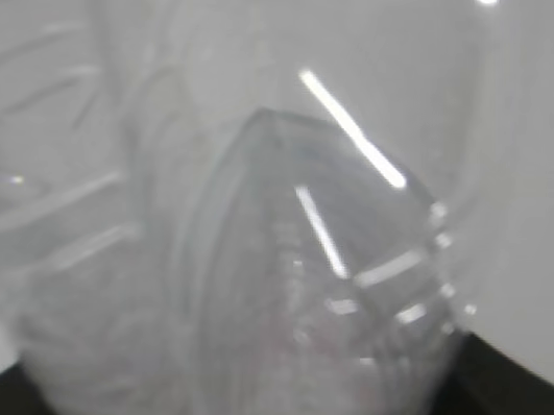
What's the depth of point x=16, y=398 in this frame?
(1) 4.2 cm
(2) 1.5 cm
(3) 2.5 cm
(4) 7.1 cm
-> 4
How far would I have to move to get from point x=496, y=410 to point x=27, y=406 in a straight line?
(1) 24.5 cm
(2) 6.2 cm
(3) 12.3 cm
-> 2
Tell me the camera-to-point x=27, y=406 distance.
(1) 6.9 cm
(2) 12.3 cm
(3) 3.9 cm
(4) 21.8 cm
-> 1
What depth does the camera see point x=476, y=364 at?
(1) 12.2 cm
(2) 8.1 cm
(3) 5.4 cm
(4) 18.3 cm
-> 2
